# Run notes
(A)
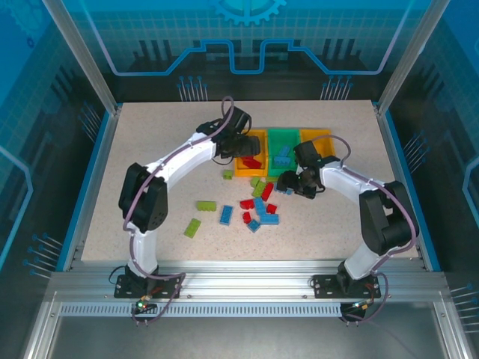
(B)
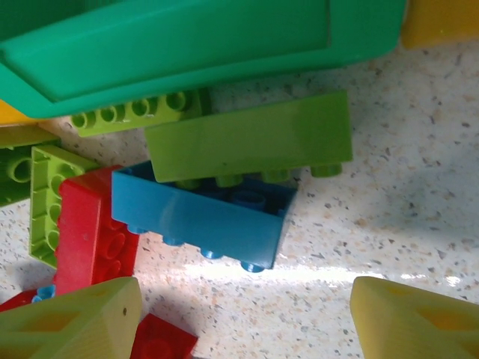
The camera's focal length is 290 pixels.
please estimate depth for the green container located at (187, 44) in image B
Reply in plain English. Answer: The distance between the camera and the green container located at (187, 44) in image B comes out to 0.076 m.
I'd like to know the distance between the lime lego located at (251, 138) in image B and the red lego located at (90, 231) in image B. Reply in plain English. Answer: Taking depth into account, the lime lego located at (251, 138) in image B and the red lego located at (90, 231) in image B are 0.077 m apart.
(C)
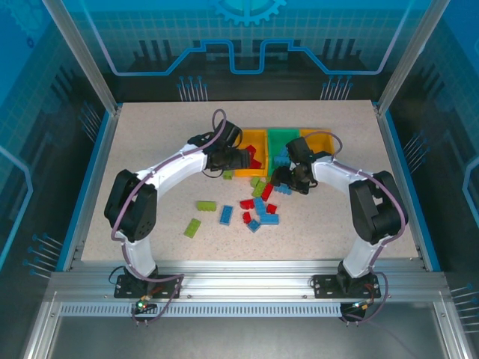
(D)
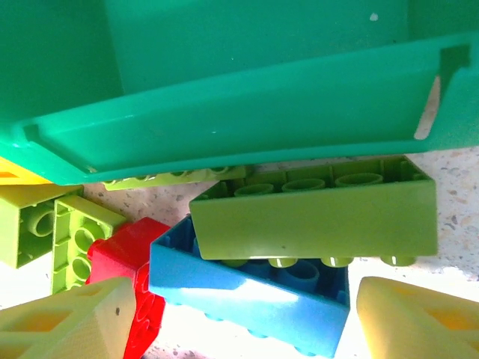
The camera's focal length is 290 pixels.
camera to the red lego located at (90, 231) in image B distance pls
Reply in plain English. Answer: The distance between the camera and the red lego located at (90, 231) in image B comes out to 0.116 m.
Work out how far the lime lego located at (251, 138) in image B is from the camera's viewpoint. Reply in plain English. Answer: Along the camera's viewing axis, the lime lego located at (251, 138) in image B is 0.086 m out.
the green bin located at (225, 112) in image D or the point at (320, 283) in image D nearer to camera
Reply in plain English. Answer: Of the two, the green bin located at (225, 112) in image D and the point at (320, 283) in image D, the one nearest the camera is the green bin located at (225, 112) in image D.
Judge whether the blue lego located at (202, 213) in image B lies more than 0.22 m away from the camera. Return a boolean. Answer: false
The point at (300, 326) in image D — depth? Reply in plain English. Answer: The point at (300, 326) in image D has a depth from the camera of 0.086 m.
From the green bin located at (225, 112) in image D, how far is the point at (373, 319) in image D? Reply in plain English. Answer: The green bin located at (225, 112) in image D and the point at (373, 319) in image D are 0.071 m apart.
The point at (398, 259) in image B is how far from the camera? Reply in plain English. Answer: Measured from the camera, the point at (398, 259) in image B is 0.113 m away.
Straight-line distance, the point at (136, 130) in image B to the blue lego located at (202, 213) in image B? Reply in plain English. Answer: The 3D distance between the point at (136, 130) in image B and the blue lego located at (202, 213) in image B comes to 0.061 m.
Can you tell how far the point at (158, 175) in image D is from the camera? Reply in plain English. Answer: The point at (158, 175) in image D has a depth from the camera of 0.111 m.
